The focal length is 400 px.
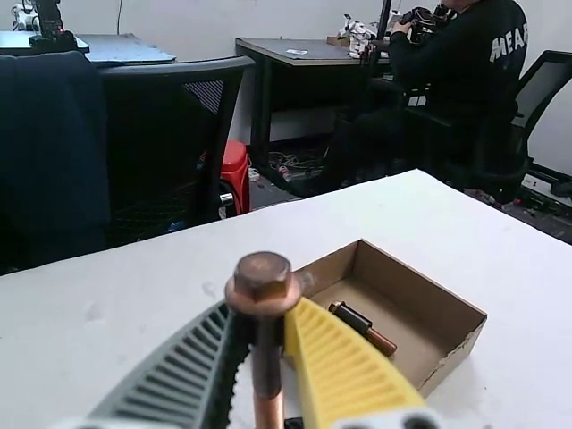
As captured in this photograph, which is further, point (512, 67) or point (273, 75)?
point (273, 75)

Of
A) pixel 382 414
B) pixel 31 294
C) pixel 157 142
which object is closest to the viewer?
pixel 382 414

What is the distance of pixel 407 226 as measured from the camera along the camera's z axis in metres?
0.702

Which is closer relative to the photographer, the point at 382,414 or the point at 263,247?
the point at 382,414

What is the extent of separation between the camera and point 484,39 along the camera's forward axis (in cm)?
144.0

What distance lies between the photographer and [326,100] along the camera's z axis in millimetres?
2847

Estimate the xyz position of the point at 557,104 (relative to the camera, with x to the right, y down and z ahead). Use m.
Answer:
(1.678, -0.701, 2.512)

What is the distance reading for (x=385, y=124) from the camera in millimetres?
1883

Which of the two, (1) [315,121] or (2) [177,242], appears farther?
(1) [315,121]

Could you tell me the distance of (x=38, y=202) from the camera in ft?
2.129

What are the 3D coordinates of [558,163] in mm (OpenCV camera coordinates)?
(1742, -346, 2602)

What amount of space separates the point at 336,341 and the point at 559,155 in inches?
120.22

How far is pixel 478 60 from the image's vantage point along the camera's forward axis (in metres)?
1.481

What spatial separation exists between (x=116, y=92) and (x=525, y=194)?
8.268 feet

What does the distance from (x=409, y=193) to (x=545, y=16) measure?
7.416ft

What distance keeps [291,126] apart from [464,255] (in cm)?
227.4

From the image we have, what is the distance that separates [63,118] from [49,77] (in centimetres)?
6.0

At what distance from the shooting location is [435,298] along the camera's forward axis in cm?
48.0

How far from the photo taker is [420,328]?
19.50 inches

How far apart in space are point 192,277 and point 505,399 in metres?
0.388

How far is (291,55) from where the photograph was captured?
7.151 feet

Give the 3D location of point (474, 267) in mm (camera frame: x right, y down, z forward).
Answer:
(285, 78, 618)

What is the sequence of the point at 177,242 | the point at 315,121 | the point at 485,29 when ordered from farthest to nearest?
the point at 315,121 → the point at 485,29 → the point at 177,242
